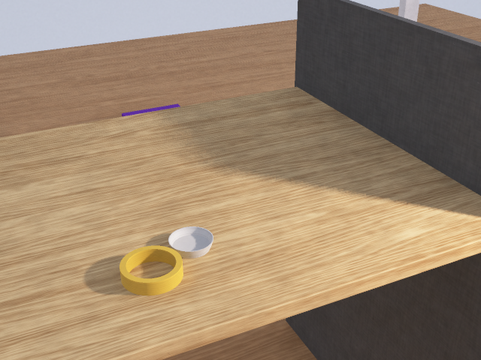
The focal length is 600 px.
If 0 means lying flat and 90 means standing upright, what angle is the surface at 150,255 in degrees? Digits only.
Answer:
90
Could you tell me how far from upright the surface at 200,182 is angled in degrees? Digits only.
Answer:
90
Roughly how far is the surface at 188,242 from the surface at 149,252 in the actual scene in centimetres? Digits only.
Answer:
7.5
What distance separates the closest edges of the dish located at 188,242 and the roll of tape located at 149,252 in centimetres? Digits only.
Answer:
0.9
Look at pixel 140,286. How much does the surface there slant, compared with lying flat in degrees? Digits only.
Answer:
90
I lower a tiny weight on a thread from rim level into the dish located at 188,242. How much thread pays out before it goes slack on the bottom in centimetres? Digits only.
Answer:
1.3
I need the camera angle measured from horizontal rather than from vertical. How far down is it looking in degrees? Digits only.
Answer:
28
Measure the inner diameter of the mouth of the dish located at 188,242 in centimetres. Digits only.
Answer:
7.1
